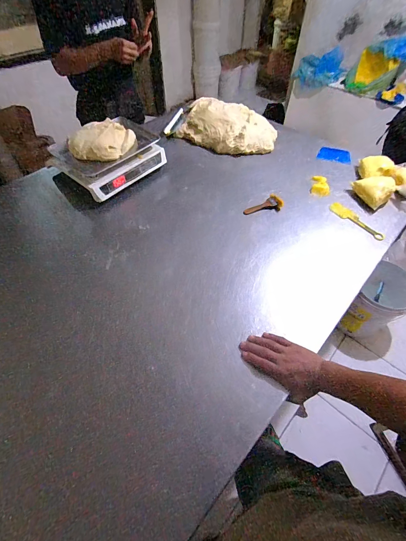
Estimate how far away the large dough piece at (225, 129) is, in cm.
109.4
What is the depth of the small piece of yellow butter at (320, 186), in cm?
94.4
